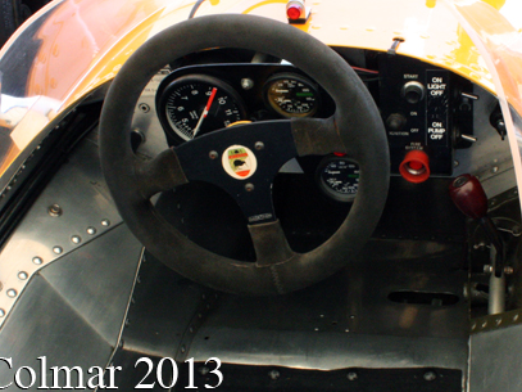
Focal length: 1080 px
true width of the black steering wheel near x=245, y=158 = 289 mm
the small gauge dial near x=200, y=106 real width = 87 mm
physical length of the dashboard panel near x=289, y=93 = 398 mm
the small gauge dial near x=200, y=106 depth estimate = 1188 mm
